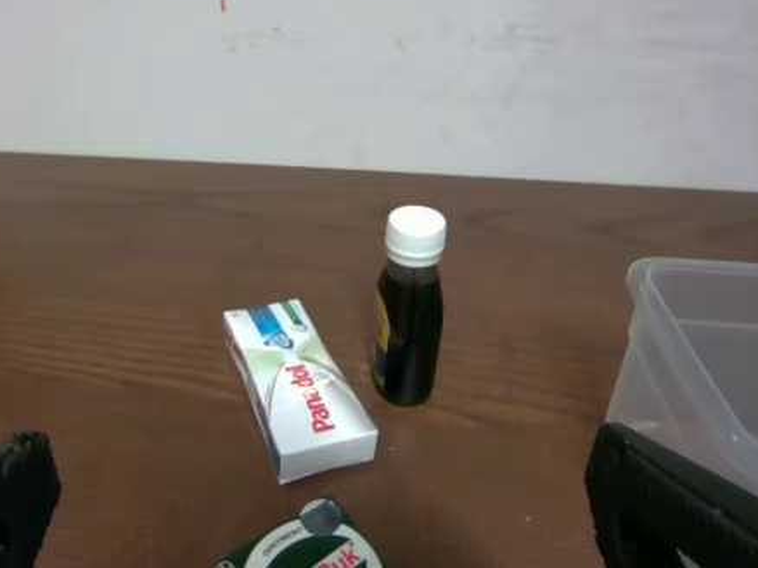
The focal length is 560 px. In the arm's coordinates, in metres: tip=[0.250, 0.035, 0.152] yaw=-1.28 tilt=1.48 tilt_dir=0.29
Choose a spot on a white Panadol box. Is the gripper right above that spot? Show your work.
White Panadol box: pixel (314, 421)
Where the gripper would land: below the picture
Offset right in the picture ≈ 0.005 m
Offset up in the picture ≈ 0.130 m
Picture right, in the arm's axes = (cos(yaw), sin(yaw)) = (cos(-1.28), sin(-1.28)) = (0.287, -0.958)
Picture up, in the arm's axes = (-sin(yaw), cos(yaw)) = (0.958, 0.287)
Move = offset right · picture right + offset up · picture up = 0.005 · (0.287, -0.958) + 0.130 · (0.958, 0.287) = (0.126, 0.033) m
New position = tip + move = (0.250, 0.035) + (0.126, 0.033) = (0.376, 0.068) m
Length of the move = √(0.126² + 0.033²) = 0.130 m
Lined up (within 0.02 m)? 0.130 ≥ 0.02, so no
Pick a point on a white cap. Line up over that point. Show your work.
White cap: pixel (417, 224)
Where the gripper would land: below the picture
Offset right in the picture ≈ 0.053 m
Offset up in the picture ≈ 0.181 m
Picture right, in the arm's axes = (cos(yaw), sin(yaw)) = (cos(-1.28), sin(-1.28)) = (0.287, -0.958)
Picture up, in the arm's axes = (-sin(yaw), cos(yaw)) = (0.958, 0.287)
Move = offset right · picture right + offset up · picture up = 0.053 · (0.287, -0.958) + 0.181 · (0.958, 0.287) = (0.189, 0.001) m
New position = tip + move = (0.250, 0.035) + (0.189, 0.001) = (0.439, 0.036) m
Length of the move = √(0.189² + 0.001²) = 0.189 m
Lined up already (within 0.02 m)? 0.189 ≥ 0.02, so no
